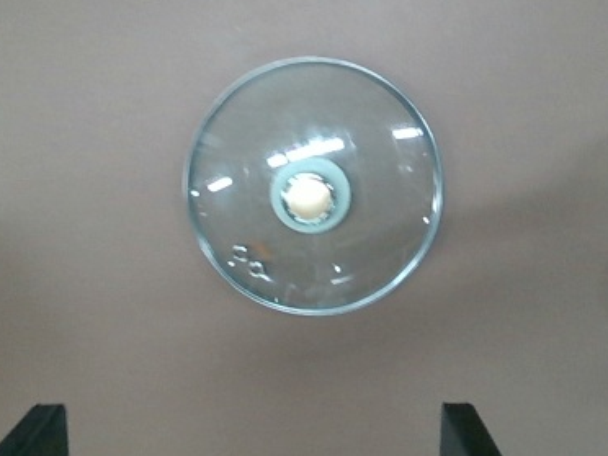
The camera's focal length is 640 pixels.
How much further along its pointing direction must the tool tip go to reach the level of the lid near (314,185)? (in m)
Roughly 0.405m.
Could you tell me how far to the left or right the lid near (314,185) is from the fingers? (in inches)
Just about 1.0in to the right.
